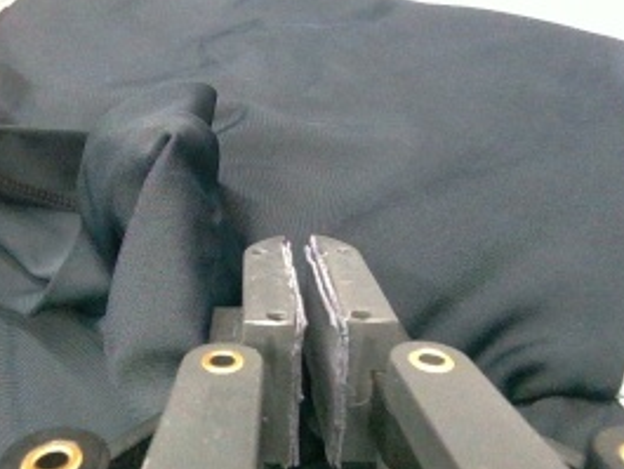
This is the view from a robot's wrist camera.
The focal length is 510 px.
Input: what is distance of the garment near (415, 128) to the camera
Roughly is fine. Tell me briefly.
Output: Close to 6 in.
Input: The spot at (281, 333) is how far from the camera? Roughly is fine. Tell me briefly.
Output: The depth is 3 in.
Input: Report the depth difference of the spot at (394, 86) with respect to the spot at (519, 359). Roughly is fine. Tell me briefly.
Output: 3 in, approximately.
Input: Determine whether the spot at (5, 298) is located at a distance greater than 10 in from the camera.
Output: No
Input: How far away does the spot at (582, 269) sit from the point where this was shot? Roughly is fine. Tell me briefly.
Output: 4 in.
Input: Judging from the image, how far is the garment near (415, 128) from the spot at (283, 97)? Roughly is fine. Tell me briefly.
Output: That's roughly 2 in.
Input: What depth does the camera see the spot at (509, 373) at? Roughly is fine. Tell me briefly.
Output: Approximately 4 in.
Input: Depth estimate for the spot at (283, 97), please. Roughly is fine. Tell me briefly.
Output: Looks like 7 in.
